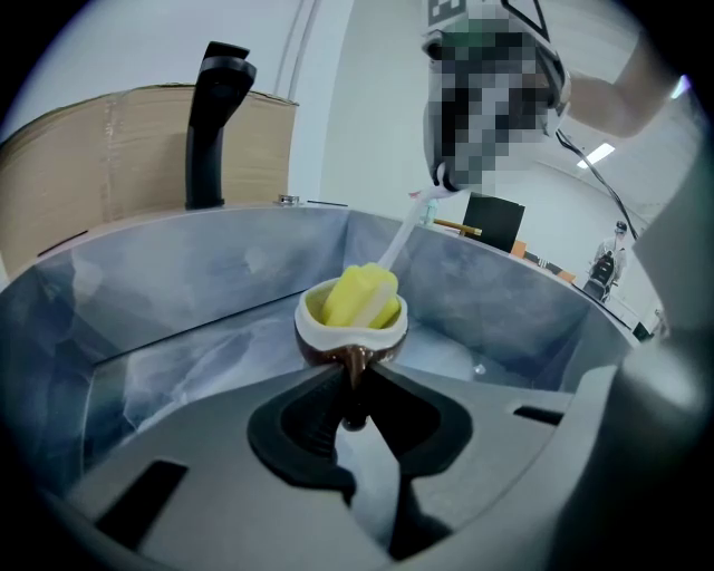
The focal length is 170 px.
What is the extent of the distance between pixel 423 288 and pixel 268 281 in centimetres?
20.8

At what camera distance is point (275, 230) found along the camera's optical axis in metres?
0.19

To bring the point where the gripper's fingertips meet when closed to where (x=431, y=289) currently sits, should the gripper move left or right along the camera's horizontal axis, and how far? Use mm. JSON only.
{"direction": "right", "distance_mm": 88}

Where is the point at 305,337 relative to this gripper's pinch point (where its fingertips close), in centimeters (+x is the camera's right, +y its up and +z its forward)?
(-4.7, 1.2, 1.0)

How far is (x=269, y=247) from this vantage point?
193mm

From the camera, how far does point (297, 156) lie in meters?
0.29

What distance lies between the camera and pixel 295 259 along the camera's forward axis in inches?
9.01

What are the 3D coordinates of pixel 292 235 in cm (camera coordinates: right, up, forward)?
(-8.5, 6.2, 21.0)

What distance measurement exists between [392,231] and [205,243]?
224 millimetres

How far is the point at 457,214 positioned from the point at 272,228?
1.54 metres

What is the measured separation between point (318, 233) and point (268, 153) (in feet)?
0.63

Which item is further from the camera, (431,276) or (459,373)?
(431,276)

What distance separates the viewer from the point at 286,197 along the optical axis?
22.8 cm

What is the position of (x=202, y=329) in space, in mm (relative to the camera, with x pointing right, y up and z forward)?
(-191, -58, 161)

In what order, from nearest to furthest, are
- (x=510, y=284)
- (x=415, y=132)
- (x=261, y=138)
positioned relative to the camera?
(x=510, y=284), (x=261, y=138), (x=415, y=132)

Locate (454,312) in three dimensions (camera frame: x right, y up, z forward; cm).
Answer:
(12.2, -3.7, 19.1)

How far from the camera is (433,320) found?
0.21 metres

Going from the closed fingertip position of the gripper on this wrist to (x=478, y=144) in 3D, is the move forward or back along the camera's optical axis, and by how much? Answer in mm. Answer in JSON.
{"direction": "back", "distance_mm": 32}

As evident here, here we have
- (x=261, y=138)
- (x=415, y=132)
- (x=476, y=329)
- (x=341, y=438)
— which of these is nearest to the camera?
(x=341, y=438)

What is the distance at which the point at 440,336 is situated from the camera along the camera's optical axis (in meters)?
0.20

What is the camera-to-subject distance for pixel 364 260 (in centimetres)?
27.3

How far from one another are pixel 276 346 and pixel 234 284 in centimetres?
9.1

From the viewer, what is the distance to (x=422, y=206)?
0.406 ft

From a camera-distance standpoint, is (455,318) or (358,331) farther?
(455,318)

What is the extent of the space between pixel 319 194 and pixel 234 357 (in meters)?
0.37

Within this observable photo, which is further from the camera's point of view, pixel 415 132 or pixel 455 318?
pixel 415 132

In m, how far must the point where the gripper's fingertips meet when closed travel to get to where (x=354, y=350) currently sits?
0.01
